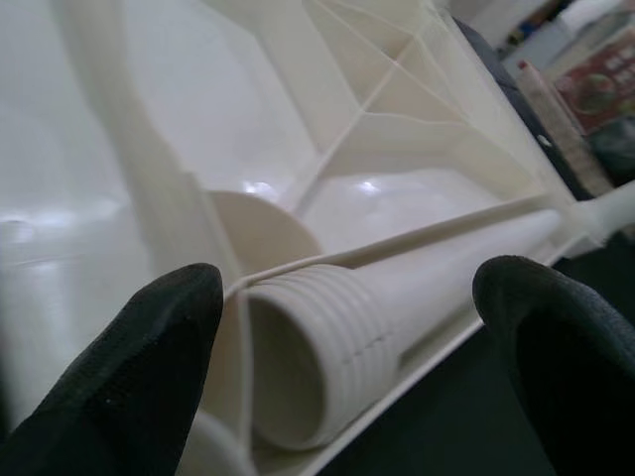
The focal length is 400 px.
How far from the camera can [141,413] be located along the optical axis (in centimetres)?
6.3

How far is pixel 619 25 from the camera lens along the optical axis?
89.1 centimetres

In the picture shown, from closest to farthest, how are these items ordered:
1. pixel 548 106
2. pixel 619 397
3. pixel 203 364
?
pixel 619 397 < pixel 203 364 < pixel 548 106

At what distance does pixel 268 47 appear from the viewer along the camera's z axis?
20.7cm

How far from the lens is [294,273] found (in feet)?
0.35

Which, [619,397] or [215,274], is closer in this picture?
[619,397]

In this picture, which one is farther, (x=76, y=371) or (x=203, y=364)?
(x=203, y=364)

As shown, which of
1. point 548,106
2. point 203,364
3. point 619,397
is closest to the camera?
point 619,397

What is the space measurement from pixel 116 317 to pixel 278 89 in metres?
0.16

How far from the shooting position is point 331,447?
3.94 inches

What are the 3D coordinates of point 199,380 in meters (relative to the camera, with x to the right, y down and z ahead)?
(-0.024, 0.030, 0.082)

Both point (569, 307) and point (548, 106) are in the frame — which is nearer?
point (569, 307)

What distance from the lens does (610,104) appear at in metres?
0.90

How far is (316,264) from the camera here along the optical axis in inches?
4.54

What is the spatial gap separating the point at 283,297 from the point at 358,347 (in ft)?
0.07

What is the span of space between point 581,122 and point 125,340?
1105 mm

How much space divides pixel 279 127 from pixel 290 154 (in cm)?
1.6

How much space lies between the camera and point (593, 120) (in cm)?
91.2

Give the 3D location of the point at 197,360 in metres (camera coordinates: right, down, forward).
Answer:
(-0.024, 0.025, 0.081)

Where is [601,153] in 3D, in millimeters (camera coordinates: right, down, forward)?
(644, -182, 896)

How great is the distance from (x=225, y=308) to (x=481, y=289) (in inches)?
2.45

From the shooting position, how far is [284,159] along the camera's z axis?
7.11 inches
